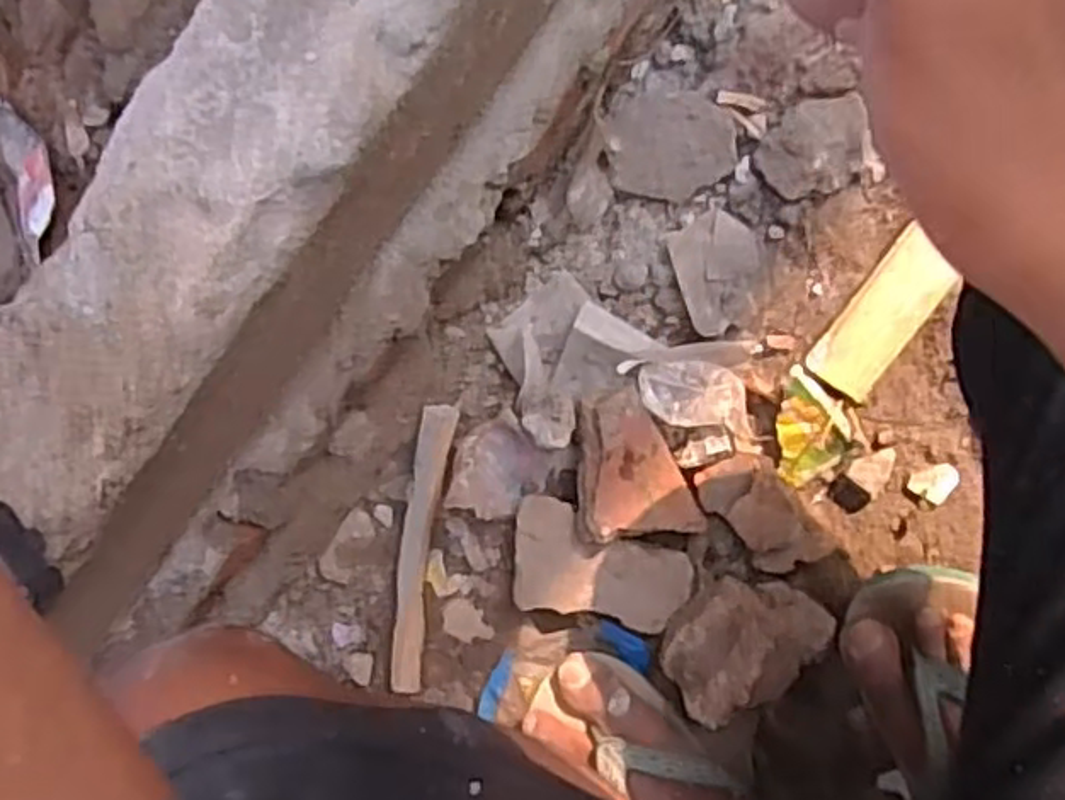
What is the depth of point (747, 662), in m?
0.617
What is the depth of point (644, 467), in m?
0.628
